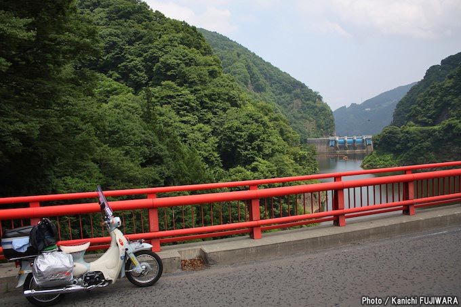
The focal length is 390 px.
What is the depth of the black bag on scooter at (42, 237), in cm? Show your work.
Endpoints: (43, 217), (43, 251)
Real size ≈ 33.8 cm
Apparent size = 251 - 217 = 34 px
Distance from the camera = focal length · real size / apparent size = 390 · 33.8 / 34 = 387.7 cm
